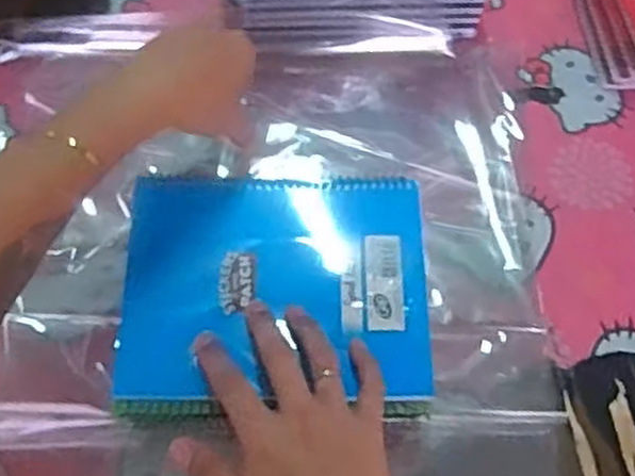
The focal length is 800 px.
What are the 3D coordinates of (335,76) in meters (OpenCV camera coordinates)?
(0.015, -0.139, 0.668)

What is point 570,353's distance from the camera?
600 mm

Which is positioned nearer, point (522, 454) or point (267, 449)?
point (267, 449)

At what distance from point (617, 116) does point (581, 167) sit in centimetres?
6.3

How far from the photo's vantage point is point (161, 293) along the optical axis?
1.751ft

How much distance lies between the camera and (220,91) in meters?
0.49

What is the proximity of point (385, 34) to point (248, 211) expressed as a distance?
0.22 meters

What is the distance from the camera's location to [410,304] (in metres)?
0.54

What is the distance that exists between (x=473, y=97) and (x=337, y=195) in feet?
0.60

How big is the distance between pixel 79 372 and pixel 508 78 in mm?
413

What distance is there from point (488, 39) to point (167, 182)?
31.5cm

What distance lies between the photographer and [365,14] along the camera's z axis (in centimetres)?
64.4

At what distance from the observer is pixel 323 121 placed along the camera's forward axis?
2.137 ft

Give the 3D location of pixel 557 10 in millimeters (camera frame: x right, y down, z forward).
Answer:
(218, -207, 701)

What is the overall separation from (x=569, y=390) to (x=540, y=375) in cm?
2.2

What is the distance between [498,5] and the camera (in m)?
0.70

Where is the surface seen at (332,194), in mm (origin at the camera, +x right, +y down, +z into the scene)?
(11, -32, 562)

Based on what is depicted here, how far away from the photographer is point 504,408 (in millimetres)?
580

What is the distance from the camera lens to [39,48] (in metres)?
0.66
